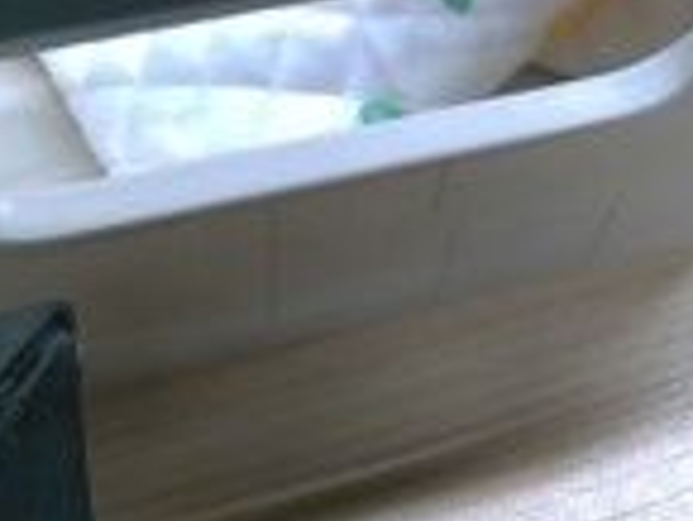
Operator: What is the distance between the camera and the surface at <547, 408> in cm?
Robot: about 15.4 centimeters
Operator: Give me the range from the camera to the surface at <427, 102>. Give it in cm.
Robot: about 14.5 centimeters
Operator: What's the camera's distance to the surface at <585, 54> in cm?
Robot: about 15.3 centimeters
Operator: Depth estimate for the surface at <102, 193>, please. Give it in cm.
Robot: about 10.7 centimeters
